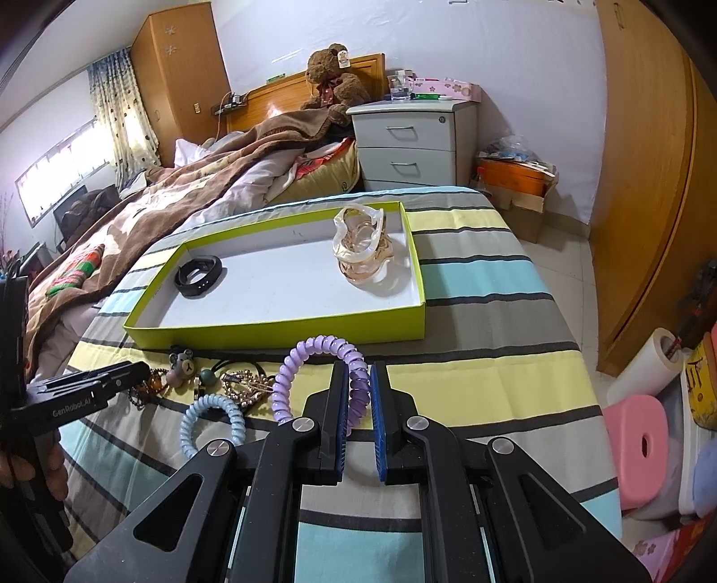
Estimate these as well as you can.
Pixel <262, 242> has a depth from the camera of 30.2 cm.
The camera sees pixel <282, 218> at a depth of 28.7 cm.
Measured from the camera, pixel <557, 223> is 106.5 cm away.
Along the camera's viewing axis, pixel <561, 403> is 12.7 cm out.
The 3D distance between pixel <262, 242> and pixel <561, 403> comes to 32.2 cm.
